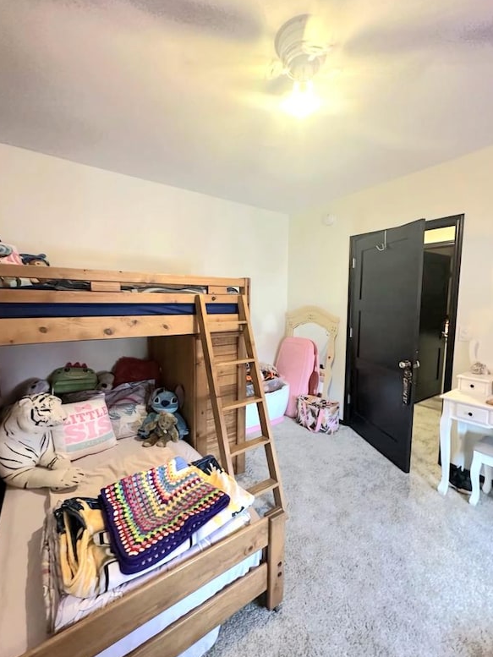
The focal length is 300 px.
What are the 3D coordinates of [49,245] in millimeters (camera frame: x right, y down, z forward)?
(-1634, -688, 2551)

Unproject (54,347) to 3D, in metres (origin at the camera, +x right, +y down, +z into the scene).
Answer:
(-1.64, 0.16, 2.62)

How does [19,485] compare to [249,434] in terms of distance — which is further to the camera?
[249,434]

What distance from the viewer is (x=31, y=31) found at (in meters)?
1.33

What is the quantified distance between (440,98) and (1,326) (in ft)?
8.77

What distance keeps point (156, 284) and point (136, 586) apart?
1579 millimetres

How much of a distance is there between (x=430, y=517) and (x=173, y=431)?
6.14 feet

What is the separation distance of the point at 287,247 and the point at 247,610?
12.1ft

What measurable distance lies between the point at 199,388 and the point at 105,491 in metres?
1.02

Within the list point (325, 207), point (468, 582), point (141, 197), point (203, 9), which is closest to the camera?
point (203, 9)

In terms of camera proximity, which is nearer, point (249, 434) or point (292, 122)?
point (292, 122)

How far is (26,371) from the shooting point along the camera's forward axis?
8.37 ft

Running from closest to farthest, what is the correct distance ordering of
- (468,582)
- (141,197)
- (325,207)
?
(468,582)
(141,197)
(325,207)

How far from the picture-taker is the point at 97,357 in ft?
9.29

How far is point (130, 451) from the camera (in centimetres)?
213

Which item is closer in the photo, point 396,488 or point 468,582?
point 468,582

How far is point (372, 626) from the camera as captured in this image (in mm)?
1348

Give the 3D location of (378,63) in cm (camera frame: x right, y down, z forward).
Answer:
(63, -125, 143)

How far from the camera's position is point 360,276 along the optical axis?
315cm

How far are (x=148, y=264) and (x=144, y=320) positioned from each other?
1.28 metres

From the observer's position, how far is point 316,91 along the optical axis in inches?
65.0

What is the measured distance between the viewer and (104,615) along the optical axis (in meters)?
0.94

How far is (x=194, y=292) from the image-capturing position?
2.16m
